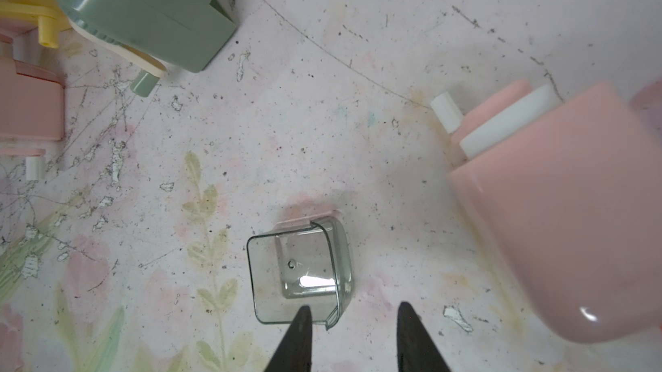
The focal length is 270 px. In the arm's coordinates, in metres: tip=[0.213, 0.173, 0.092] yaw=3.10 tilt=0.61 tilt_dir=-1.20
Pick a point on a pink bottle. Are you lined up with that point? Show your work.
Pink bottle: at (615, 245)
Going straight down, the gripper lands at: (387, 262)
Gap right in the image ≈ 0.077 m
Gap up in the image ≈ 0.028 m
Image right, in the arm's axes = (cos(yaw), sin(yaw)) = (cos(3.10), sin(3.10)) = (-0.999, 0.042)
Image up, in the arm's axes = (-sin(yaw), cos(yaw)) = (-0.042, -0.999)
Move = gap right · image right + gap up · image up = 0.077 · (-0.999, 0.042) + 0.028 · (-0.042, -0.999) = (-0.078, -0.025) m
Target = tip + move = (0.213, 0.173) + (-0.078, -0.025) = (0.135, 0.148) m
Length of the move = √((-0.078)² + (-0.025)²) = 0.082 m
Lined up (within 0.02 m)? 0.082 ≥ 0.02, so no
